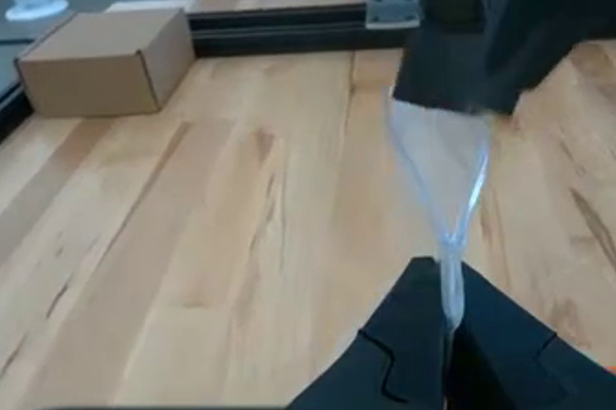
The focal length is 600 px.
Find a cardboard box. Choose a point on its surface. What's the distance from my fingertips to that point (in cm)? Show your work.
Where the fingertips would meet: at (440, 292), depth ≈ 11.0 cm
Cardboard box: at (105, 68), depth ≈ 46.0 cm
Forward = object depth - fingertip depth = 46.0 - 11.0 = 35.0 cm
Right of the fingertips ≈ -22.7 cm
Down from the fingertips ≈ -11.2 cm
Total distance = sqrt(forward^2 + right^2 + down^2) = sqrt(35.0^2 + (-22.7)^2 + (-11.2)^2) = 43.2 cm
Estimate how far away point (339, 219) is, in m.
0.358
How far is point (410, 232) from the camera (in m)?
0.344
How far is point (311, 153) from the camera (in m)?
0.419
